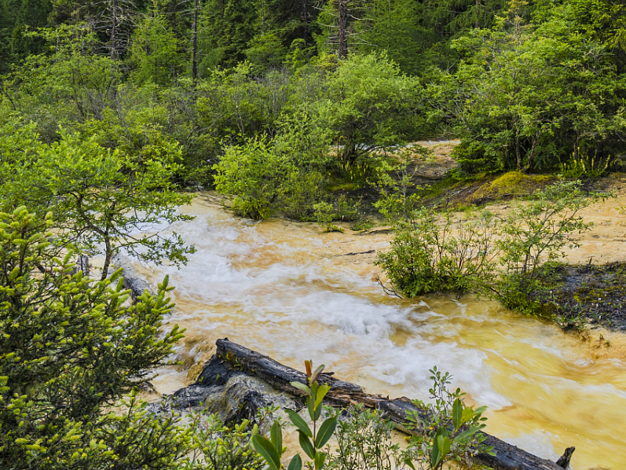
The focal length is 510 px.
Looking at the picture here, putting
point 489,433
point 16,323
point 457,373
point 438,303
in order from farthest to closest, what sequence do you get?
point 438,303
point 457,373
point 489,433
point 16,323

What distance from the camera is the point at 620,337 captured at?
6.08 m

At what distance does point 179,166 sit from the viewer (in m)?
6.92

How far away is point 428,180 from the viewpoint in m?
13.3

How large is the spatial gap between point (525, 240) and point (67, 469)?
6.53 m

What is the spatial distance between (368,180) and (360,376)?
332 inches

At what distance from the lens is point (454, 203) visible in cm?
1142

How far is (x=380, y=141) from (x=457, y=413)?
12055 millimetres

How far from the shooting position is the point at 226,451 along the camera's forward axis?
2.94 metres

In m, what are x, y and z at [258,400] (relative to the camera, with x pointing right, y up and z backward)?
(-0.38, -1.28, -4.76)

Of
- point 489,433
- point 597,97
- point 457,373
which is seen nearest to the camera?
point 489,433

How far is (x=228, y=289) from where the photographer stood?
28.0 feet

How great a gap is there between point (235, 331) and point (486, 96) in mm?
8010

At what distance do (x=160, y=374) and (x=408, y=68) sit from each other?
1512 cm

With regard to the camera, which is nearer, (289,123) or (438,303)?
(438,303)

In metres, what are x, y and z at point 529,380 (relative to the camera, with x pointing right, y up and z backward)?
(2.38, -1.47, -5.66)

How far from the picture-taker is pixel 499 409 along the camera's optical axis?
5.13 meters

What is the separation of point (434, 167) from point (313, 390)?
42.8ft

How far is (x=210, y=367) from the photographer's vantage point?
5979mm

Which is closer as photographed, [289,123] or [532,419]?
[532,419]

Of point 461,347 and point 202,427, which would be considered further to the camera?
point 461,347

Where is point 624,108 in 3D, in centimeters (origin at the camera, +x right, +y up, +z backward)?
(654, 265, -964)

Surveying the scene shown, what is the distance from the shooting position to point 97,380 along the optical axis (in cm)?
288
